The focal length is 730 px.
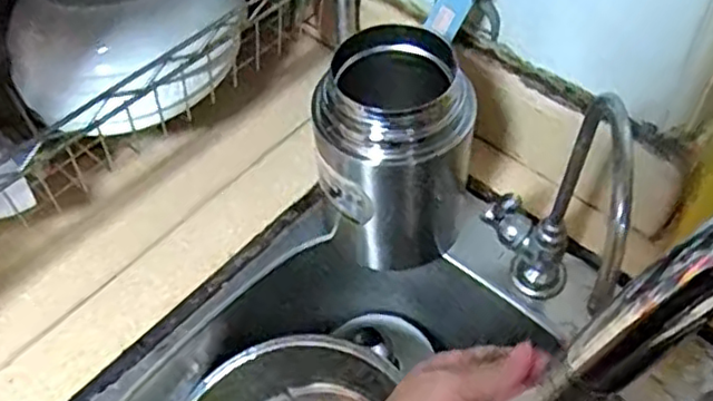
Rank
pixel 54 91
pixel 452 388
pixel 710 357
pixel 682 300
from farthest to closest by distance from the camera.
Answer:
pixel 54 91, pixel 710 357, pixel 452 388, pixel 682 300

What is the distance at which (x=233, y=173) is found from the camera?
2.075 ft

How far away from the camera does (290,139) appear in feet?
2.12

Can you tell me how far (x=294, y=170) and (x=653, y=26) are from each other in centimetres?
29.9

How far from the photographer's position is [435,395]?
0.36 metres

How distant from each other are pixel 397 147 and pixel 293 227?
150mm

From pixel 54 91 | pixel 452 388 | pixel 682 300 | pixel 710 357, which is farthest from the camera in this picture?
pixel 54 91

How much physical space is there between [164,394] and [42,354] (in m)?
0.09

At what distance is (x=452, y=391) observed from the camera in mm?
363

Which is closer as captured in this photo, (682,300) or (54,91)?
(682,300)

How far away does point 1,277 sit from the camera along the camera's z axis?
22.72 inches

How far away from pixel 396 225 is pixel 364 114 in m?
0.11

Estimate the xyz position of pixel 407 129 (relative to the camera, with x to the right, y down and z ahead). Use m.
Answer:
(0.033, -0.046, 0.477)

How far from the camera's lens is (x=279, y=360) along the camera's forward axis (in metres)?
0.60

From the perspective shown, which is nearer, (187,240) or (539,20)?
(539,20)

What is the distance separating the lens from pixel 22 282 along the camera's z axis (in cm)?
57.4

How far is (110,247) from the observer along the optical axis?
591 millimetres

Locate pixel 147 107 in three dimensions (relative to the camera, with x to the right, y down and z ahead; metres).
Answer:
(-0.159, -0.071, 0.558)

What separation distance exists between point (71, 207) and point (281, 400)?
23.7 centimetres

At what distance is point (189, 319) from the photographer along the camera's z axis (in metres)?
0.56

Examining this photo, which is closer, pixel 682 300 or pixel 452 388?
pixel 682 300

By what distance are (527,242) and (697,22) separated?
18.7cm

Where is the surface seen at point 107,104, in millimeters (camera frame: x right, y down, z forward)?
(-168, -65, 496)
